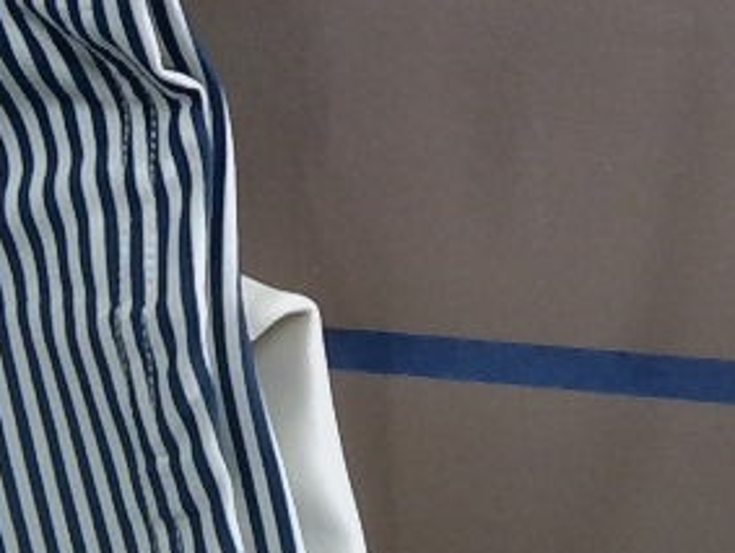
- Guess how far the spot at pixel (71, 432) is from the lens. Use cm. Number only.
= 26.4
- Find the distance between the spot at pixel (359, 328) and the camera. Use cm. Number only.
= 27.8
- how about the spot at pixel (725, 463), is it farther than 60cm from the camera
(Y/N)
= N
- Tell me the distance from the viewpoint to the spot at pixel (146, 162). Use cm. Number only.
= 25.7
